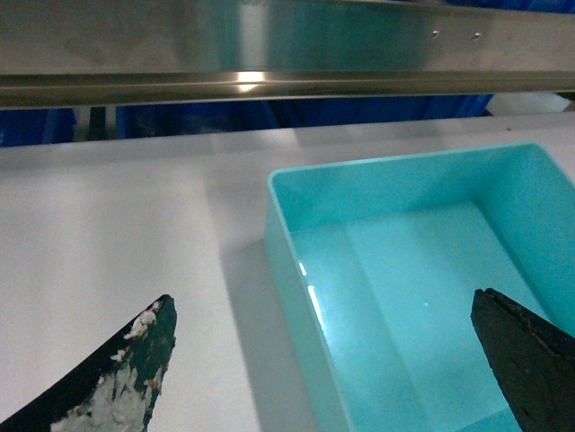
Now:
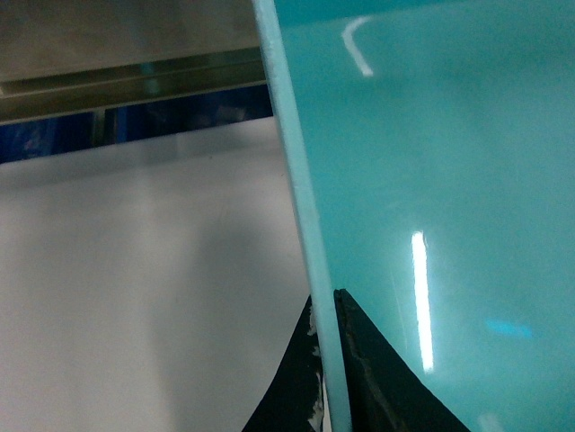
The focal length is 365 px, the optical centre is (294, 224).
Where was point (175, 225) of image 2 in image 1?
[212, 201]
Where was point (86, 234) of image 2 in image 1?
[139, 203]
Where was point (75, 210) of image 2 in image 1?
[127, 184]
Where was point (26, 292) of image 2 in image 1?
[91, 245]
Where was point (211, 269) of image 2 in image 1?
[243, 235]
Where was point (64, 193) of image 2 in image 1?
[118, 171]
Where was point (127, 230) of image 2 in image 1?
[172, 203]
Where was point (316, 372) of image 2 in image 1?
on the gripper
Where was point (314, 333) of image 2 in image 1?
on the gripper
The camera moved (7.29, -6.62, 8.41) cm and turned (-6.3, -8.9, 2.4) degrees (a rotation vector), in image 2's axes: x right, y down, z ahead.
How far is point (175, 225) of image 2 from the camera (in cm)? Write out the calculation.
Same point in image 1: (212, 201)
Lens distortion: small
Without the rotation = (212, 201) rotated by (6.3, 8.9, -2.4) degrees = (268, 163)
Shift in x = 268 − 175 = 93 px
Pixels from centre = 268 − 294 = -26 px
Depth = (focal length × move right − pixels from centre × move ahead) ÷ shift = (365 × 7.29 − (-26) × 8.41) ÷ 93 = (2660.85 − (-218.66)) ÷ 93 = 2879.51 ÷ 93 = 31.0 cm
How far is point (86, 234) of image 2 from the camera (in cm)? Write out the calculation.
Same point in image 1: (139, 203)
Lens distortion: small
Without the rotation = (139, 203) rotated by (6.3, 8.9, -2.4) degrees = (199, 170)
Shift in x = 199 − 86 = 113 px
Pixels from centre = 199 − 294 = -95 px
Depth = (focal length × move right − pixels from centre × move ahead) ÷ shift = (365 × 7.29 − (-95) × 8.41) ÷ 113 = (2660.85 − (-798.95)) ÷ 113 = 3459.8 ÷ 113 = 30.6 cm
